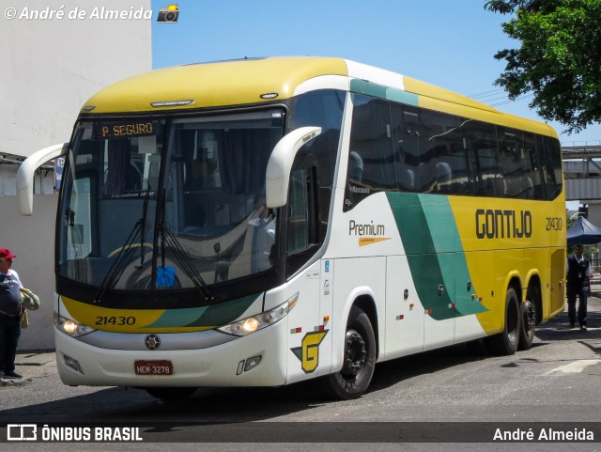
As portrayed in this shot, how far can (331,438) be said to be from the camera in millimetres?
8930

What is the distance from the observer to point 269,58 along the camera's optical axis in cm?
1165

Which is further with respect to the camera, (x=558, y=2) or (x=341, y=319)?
(x=558, y=2)

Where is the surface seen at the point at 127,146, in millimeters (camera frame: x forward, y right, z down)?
(10570, -1736, -800)

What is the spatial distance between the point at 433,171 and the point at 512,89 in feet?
36.1

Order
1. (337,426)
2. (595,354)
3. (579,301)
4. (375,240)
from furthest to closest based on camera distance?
(579,301) > (595,354) > (375,240) > (337,426)

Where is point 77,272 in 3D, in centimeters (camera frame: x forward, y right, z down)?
(1055, -223, 47)

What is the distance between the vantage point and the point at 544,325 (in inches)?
979

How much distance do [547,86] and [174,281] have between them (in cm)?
1542

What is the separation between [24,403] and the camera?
40.4ft

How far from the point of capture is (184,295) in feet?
32.8

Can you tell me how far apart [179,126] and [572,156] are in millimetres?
36093

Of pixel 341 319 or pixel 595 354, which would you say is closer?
pixel 341 319

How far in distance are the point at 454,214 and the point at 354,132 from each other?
3298 millimetres

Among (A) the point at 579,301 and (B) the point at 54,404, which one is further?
(A) the point at 579,301

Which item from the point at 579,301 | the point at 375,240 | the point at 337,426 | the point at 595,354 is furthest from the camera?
the point at 579,301

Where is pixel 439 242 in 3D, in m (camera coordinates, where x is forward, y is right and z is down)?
(13.99, 1.84, 0.22)

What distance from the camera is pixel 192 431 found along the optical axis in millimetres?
9547

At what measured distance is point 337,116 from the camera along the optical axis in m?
11.3

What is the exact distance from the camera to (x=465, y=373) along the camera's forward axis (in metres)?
14.2

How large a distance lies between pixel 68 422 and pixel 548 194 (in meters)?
11.2

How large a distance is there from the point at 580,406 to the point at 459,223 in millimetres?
4541

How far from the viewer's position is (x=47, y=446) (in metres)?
8.89
